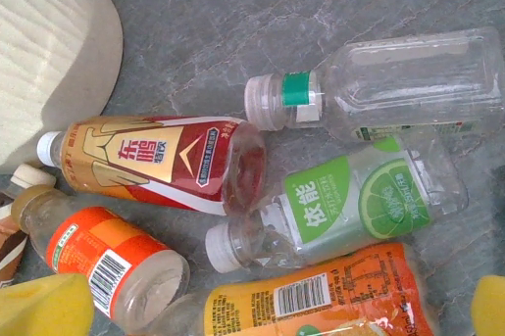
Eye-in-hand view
To centre the orange-juice bottle located at 352,311 in a zoomed-in view, which direction should the view window pan, left or right?
(a) left (b) right
b

If the image were rotated by four quarter turns, would the lime-labelled bottle located at 382,191 sit on the left or right?
(a) right (b) left
a

